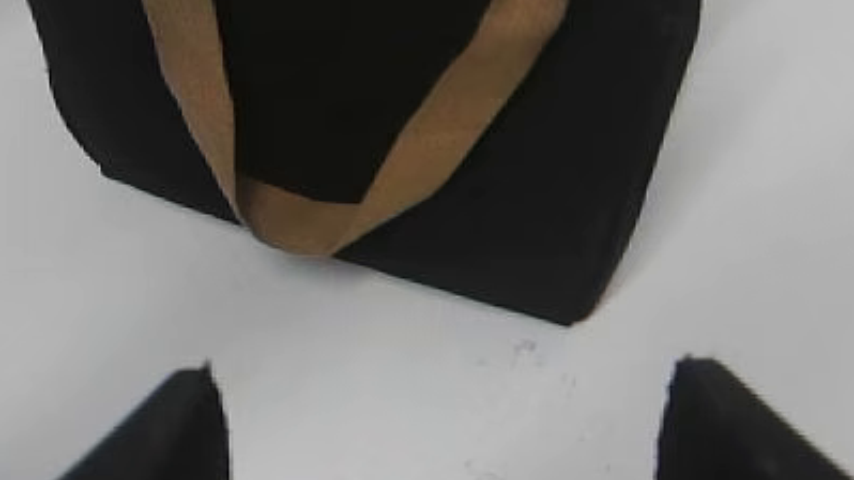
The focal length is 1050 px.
Sideways, where's the bag @ column 369, row 13 compared to the fingertips? In cm, please. -> left by 2.3
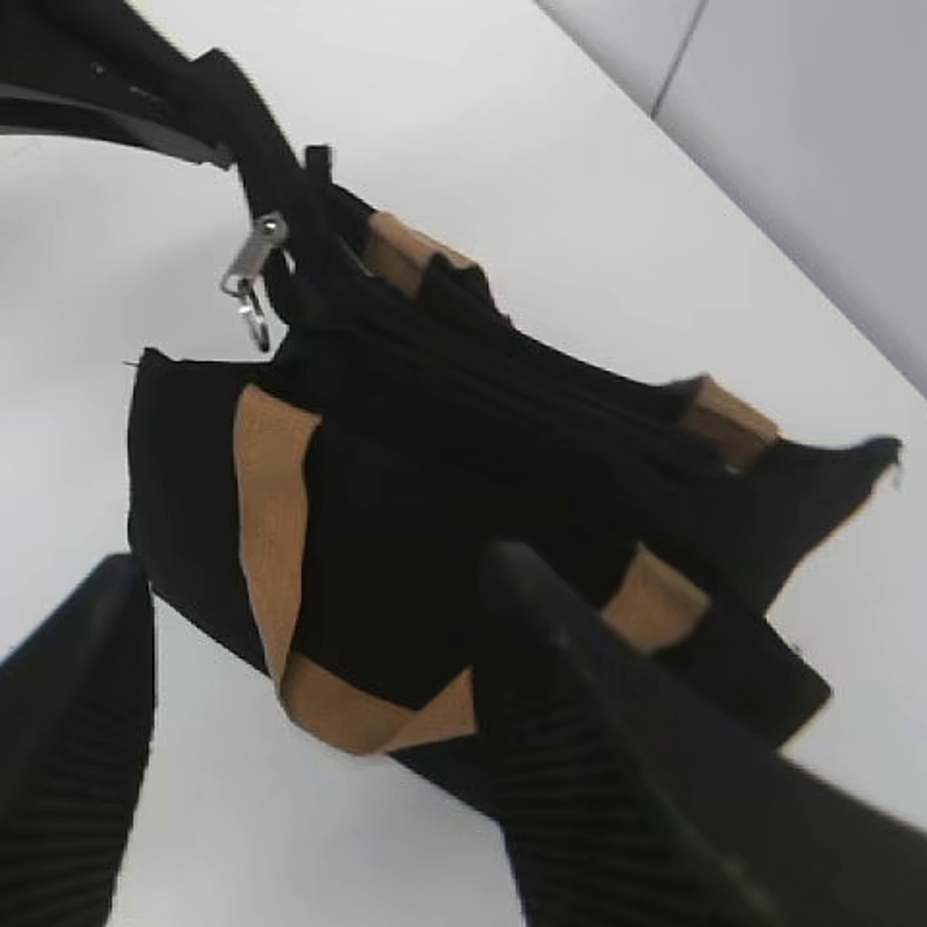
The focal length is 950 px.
Sideways, where's the bag @ column 477, row 445 compared to the fingertips? In cm, please. -> right by 5.2
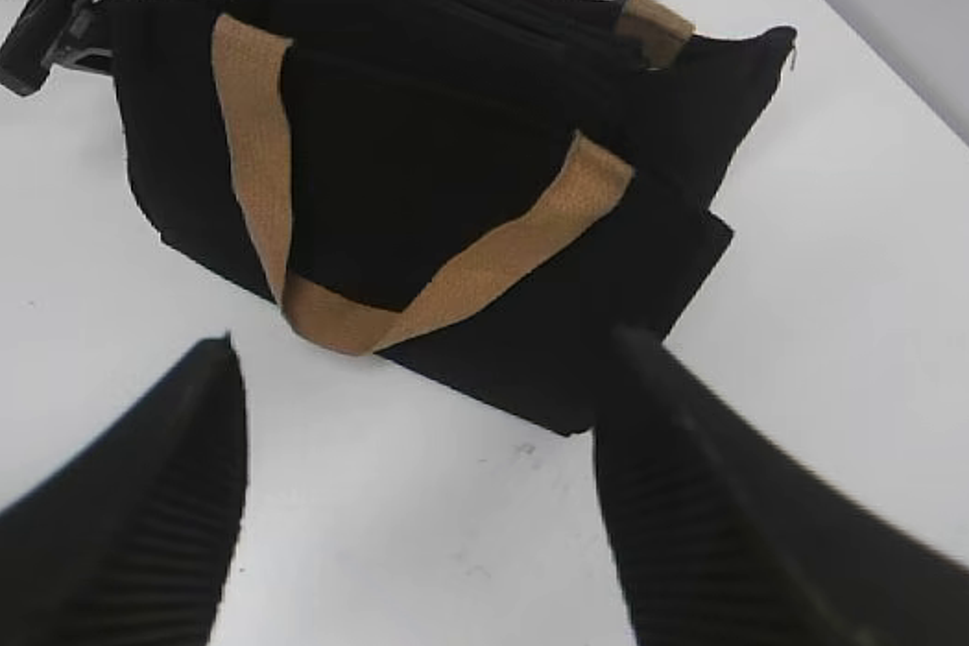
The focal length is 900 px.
Sideways, where's the bag @ column 451, row 179 compared to the fingertips? In cm, please. -> right by 1.3
